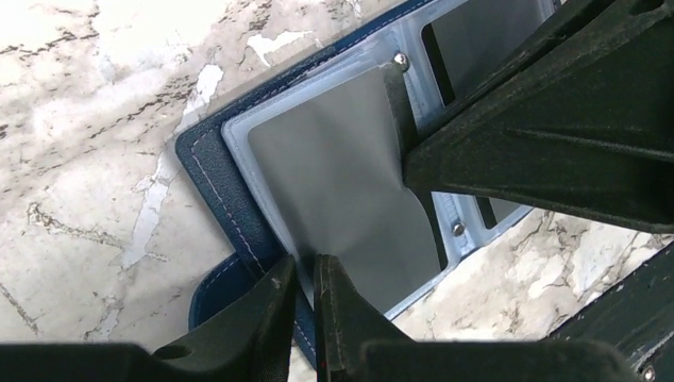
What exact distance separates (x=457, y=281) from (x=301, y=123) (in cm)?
10.5

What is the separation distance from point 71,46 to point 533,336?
23.4 cm

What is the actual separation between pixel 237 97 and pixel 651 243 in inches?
10.34

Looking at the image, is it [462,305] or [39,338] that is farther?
[462,305]

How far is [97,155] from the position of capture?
123 mm

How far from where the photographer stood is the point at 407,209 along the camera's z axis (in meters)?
0.168

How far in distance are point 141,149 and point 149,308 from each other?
4.8cm

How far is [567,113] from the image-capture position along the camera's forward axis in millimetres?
134

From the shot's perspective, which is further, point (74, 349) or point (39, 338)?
point (39, 338)

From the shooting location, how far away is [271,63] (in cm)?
14.1

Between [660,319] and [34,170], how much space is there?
1.155 ft

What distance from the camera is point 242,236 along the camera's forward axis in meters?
0.143

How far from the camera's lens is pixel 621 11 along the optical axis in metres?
0.116

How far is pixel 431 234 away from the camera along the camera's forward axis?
6.91 inches

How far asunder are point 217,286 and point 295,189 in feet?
0.129

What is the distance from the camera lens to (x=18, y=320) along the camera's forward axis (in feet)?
0.394

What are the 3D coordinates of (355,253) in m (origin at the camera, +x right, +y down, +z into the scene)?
(0.006, 0.022, 0.160)

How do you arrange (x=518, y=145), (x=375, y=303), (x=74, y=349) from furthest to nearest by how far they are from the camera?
(x=375, y=303), (x=518, y=145), (x=74, y=349)

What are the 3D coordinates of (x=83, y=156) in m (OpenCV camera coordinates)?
(-0.067, -0.009, 0.121)

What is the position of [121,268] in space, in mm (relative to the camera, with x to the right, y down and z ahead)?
(-62, 22, 131)

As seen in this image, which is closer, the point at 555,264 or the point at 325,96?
the point at 325,96

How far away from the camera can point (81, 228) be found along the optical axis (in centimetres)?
12.4

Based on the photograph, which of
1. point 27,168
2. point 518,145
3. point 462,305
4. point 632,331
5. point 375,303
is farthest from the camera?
point 632,331
